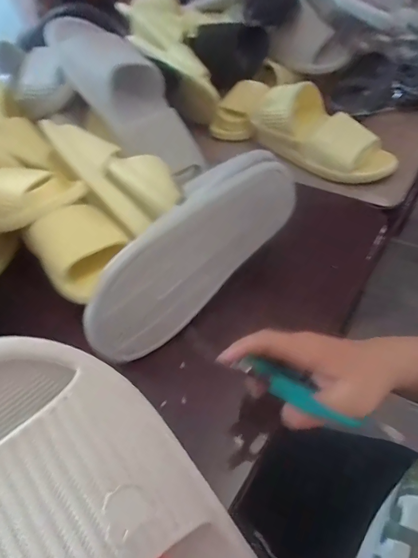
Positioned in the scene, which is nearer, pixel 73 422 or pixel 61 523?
pixel 61 523

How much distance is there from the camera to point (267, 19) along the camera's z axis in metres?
0.866

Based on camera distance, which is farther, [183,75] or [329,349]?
[183,75]

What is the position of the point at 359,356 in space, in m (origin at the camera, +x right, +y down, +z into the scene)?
(0.118, 0.061, 0.265)

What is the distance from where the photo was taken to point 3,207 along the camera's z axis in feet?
1.333

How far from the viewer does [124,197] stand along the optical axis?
0.426 meters

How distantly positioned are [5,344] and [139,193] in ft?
0.891

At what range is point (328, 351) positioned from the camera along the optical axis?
0.263m

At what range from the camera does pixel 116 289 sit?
0.332 metres

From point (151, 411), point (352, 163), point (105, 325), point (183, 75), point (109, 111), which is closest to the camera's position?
point (151, 411)

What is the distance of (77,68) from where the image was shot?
1.612 ft

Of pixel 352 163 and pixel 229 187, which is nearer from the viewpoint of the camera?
pixel 229 187

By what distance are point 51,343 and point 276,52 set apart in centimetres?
76.7

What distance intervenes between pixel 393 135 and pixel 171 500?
30.07 inches

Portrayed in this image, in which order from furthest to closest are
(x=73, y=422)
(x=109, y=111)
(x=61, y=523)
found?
(x=109, y=111) → (x=73, y=422) → (x=61, y=523)

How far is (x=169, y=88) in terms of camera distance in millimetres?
662

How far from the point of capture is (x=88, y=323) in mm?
330

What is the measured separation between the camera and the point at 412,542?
227mm

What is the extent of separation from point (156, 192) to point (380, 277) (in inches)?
43.58

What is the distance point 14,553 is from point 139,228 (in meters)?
0.334

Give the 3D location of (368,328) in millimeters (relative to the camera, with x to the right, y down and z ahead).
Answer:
(583, 182, 1239)

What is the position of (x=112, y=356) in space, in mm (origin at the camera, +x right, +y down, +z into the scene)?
(-101, 81, 355)

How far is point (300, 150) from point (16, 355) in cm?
53.3
